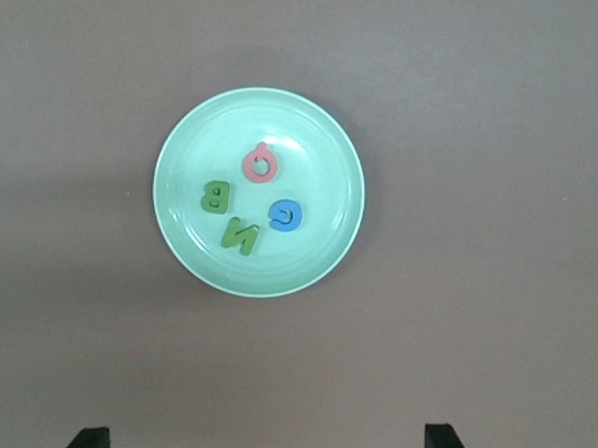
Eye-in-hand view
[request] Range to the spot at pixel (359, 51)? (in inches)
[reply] 19.7 in.
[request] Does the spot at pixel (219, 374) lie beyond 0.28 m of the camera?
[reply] Yep.
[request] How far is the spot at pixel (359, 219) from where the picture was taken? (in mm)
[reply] 502 mm.
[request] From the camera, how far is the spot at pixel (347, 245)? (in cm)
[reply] 50.9 cm.
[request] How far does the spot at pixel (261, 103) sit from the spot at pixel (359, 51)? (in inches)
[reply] 4.1 in.
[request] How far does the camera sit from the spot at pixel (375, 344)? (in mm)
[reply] 554 mm.
